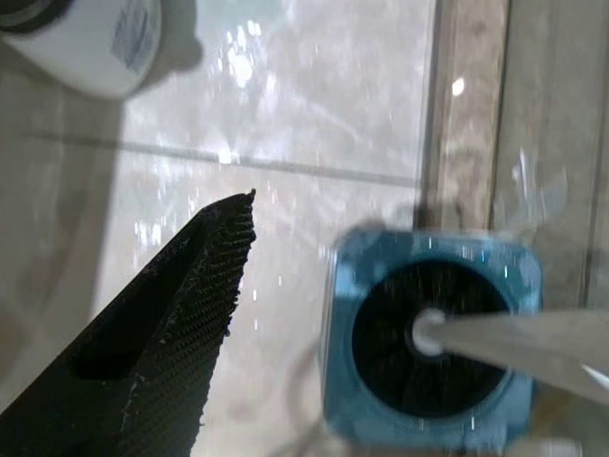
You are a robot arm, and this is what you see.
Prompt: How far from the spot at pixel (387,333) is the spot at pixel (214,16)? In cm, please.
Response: About 29.1 cm.

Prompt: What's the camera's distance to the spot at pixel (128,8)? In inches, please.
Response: About 14.7 in.

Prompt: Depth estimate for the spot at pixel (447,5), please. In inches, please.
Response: About 16.8 in.

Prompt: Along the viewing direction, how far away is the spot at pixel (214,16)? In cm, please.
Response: About 45.4 cm.

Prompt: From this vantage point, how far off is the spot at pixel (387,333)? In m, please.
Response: About 0.275 m.

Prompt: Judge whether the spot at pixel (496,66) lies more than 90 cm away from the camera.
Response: Nope.

